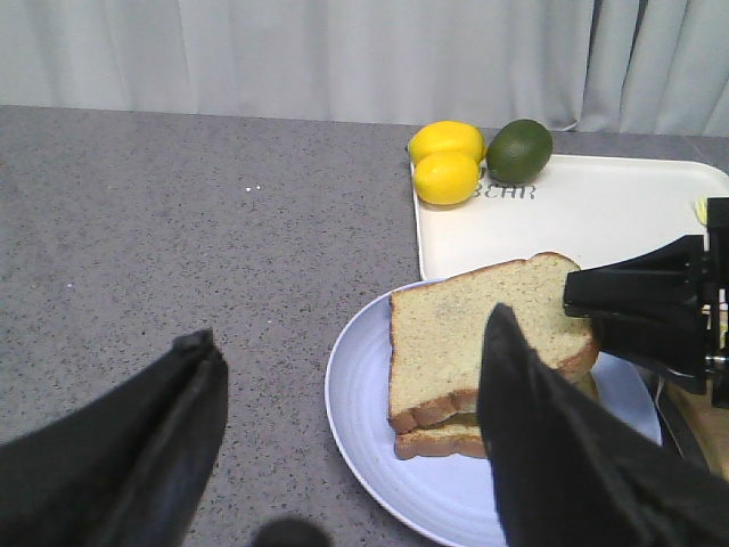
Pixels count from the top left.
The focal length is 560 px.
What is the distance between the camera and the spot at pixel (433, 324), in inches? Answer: 15.5 inches
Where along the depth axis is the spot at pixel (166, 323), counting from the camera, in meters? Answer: 0.464 meters
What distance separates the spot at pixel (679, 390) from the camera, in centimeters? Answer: 41.0 centimeters
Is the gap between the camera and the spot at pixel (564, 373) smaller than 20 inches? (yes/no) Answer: Yes
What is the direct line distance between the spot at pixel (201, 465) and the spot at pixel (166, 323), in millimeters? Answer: 393 millimeters
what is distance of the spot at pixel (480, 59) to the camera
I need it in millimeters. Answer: 715 millimeters
